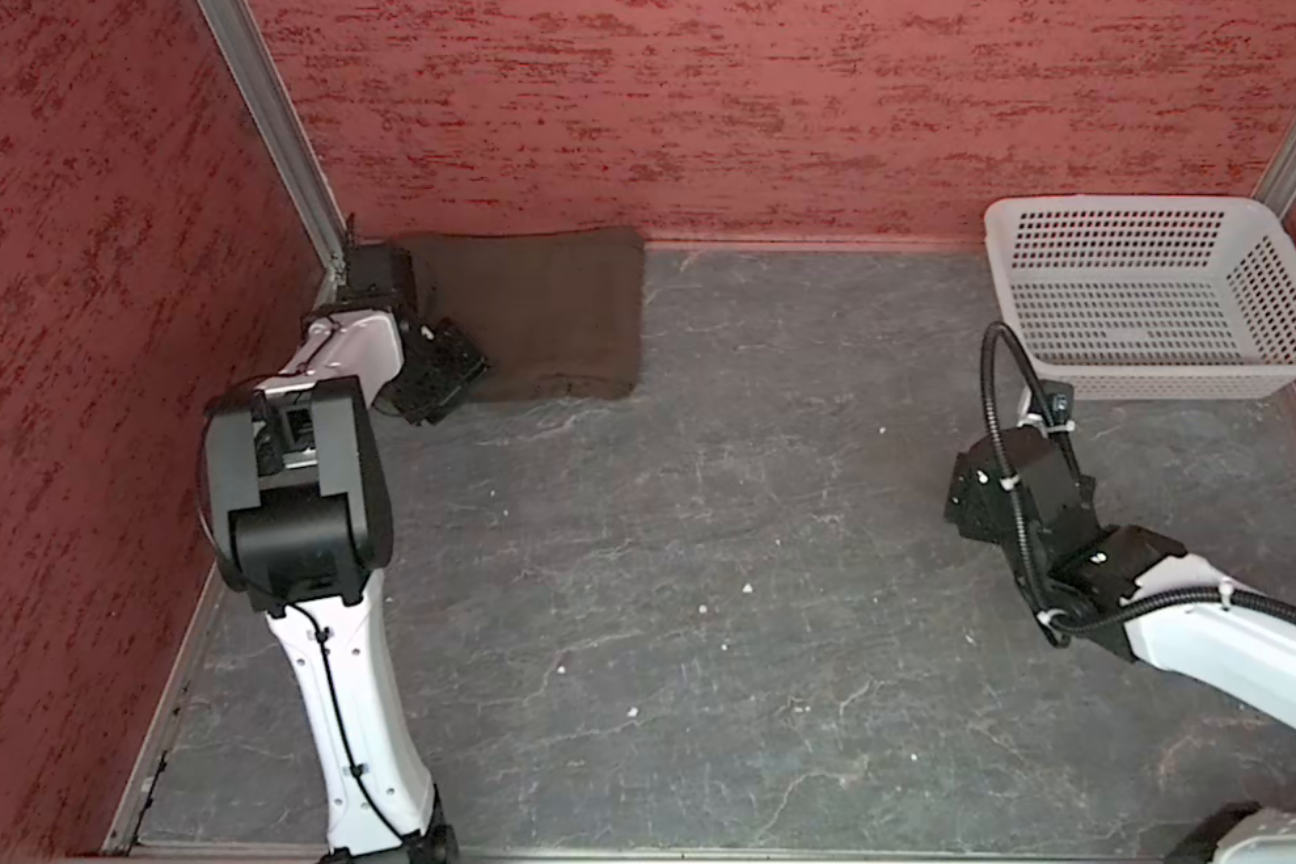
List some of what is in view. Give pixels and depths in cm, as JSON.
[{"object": "white perforated plastic basket", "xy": [1190, 296], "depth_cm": 117.9}]
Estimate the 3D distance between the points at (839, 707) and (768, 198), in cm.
62.7
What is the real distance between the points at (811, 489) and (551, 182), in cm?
51.2
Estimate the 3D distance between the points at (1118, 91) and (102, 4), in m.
1.02
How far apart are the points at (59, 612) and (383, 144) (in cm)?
60.6
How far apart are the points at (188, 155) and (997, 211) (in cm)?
88.3
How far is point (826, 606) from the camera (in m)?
0.93
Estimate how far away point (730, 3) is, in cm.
99.6
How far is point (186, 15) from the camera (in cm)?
96.4
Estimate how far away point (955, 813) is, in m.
0.81
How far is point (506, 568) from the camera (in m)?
0.95
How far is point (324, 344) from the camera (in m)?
0.69
